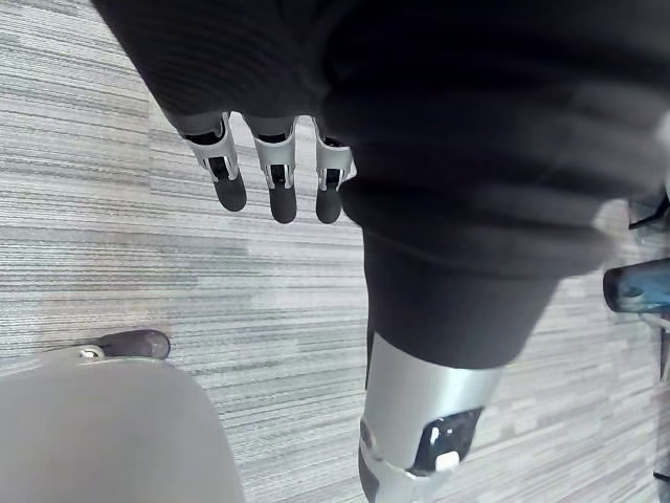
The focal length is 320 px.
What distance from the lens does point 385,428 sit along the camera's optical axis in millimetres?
92

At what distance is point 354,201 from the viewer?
0.071 meters

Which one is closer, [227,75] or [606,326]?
[227,75]

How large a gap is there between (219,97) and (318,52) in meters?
0.031

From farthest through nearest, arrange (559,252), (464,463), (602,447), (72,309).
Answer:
(602,447) > (464,463) > (72,309) > (559,252)

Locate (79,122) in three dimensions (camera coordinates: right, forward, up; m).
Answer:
(-0.417, 0.497, 0.219)

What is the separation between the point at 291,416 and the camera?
608 mm

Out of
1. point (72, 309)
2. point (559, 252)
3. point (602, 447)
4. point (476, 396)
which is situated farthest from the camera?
point (602, 447)

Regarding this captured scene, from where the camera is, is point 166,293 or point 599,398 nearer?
point 166,293

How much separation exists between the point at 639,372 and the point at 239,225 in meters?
1.737

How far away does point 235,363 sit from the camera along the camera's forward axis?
1.867 feet

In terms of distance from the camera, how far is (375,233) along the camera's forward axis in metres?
0.068

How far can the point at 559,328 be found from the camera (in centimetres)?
109.6

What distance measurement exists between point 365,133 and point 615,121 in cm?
4.2

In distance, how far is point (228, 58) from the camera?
0.063 meters

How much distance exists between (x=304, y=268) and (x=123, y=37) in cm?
59.2

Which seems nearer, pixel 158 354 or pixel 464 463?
pixel 158 354

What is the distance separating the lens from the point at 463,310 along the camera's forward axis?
0.067 metres

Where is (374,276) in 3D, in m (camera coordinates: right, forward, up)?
(0.007, 0.077, -0.004)

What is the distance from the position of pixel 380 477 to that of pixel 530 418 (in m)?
1.092

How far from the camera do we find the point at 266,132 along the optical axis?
120 millimetres

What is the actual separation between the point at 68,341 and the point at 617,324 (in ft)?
5.777

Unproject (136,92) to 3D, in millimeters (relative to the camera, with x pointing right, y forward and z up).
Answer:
(-352, 539, 286)
